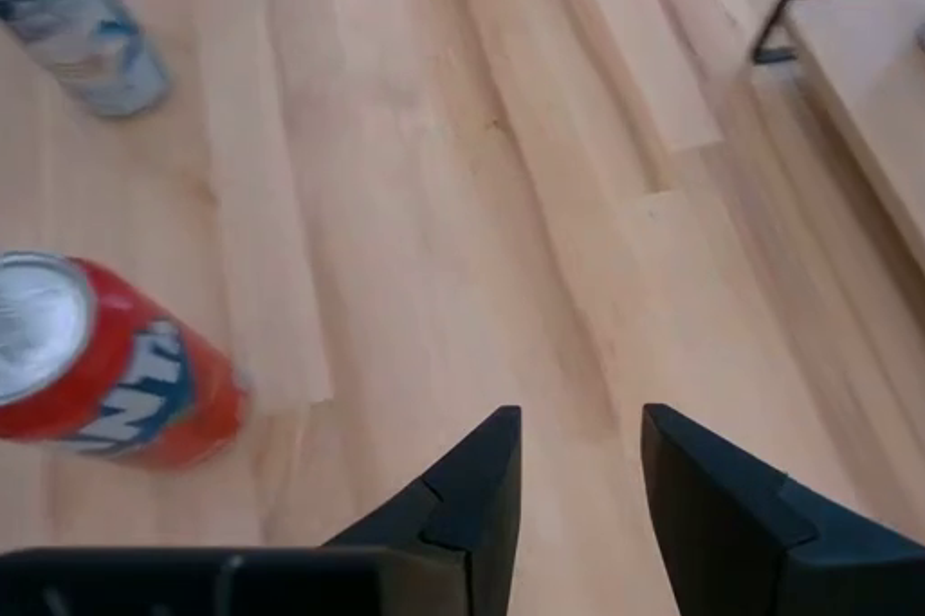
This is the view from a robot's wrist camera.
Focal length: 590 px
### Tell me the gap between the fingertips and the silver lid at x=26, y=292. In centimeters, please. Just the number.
19.5

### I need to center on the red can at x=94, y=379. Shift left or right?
left

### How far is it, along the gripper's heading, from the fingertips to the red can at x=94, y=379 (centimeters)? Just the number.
7.5

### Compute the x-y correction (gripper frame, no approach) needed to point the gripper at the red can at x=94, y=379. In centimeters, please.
15.4 to the left, 2.7 down

